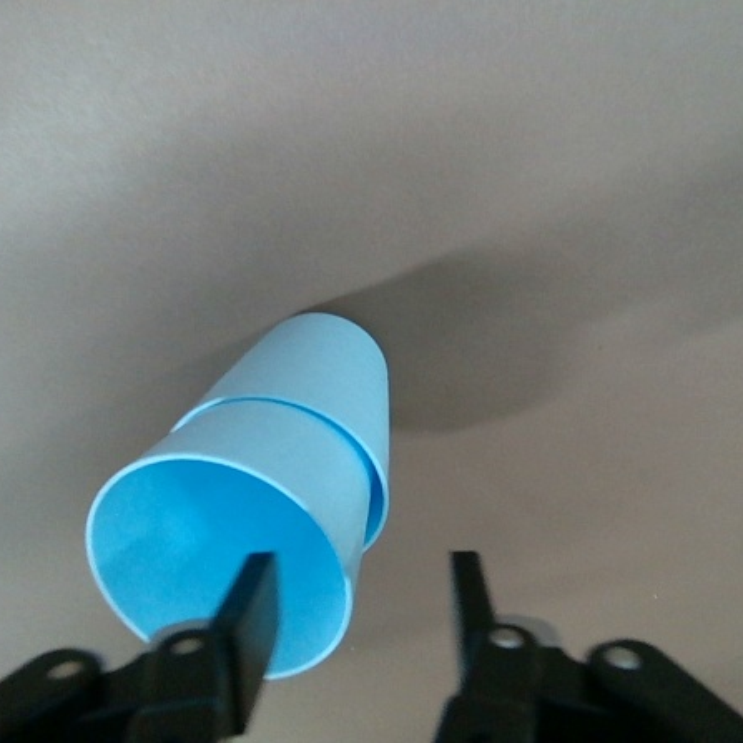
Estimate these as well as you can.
1. what sideways move puts the gripper in line with the sky-blue cup at <275, 467>? Measure in metres.
Left: 0.020 m.
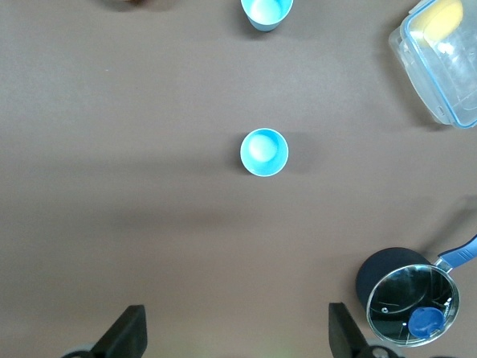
2. what sideways move puts the gripper in line with the sky-blue cup at <265, 150>? Measure in metres.
Right: 0.026 m.
